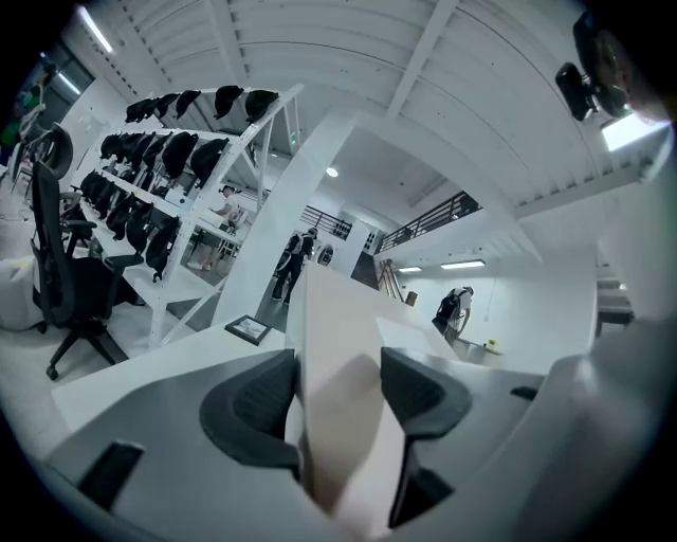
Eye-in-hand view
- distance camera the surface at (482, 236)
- 2.28 m
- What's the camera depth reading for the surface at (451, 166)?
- 1.40 m
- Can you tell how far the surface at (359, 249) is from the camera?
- 3.39 m
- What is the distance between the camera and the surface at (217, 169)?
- 0.55 m
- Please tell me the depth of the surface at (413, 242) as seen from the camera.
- 4.21 m
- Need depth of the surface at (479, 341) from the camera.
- 2.31 m
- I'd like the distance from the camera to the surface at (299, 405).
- 0.07 m
